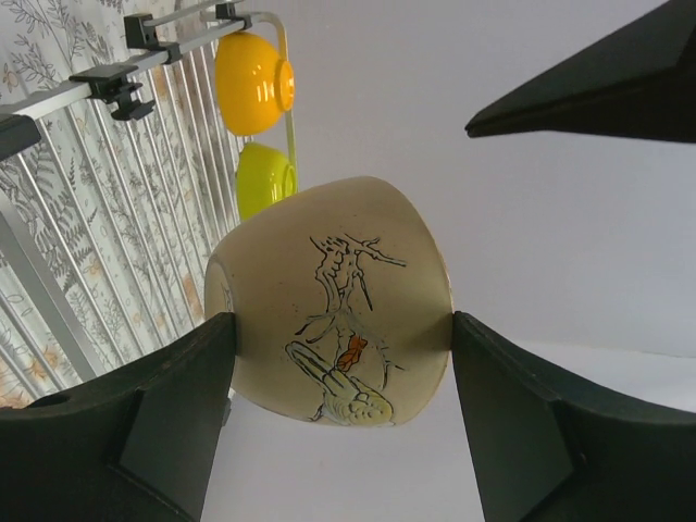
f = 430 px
* **camera depth of the surface at 14,312:** 267 mm.
* **the surface at 249,132 distance to camera:** 471 mm.
* **the surface at 314,29 camera depth:** 548 mm.
* **the surface at 443,204 depth (from camera):** 676 mm.
* **the surface at 245,189 depth estimate:** 495 mm.
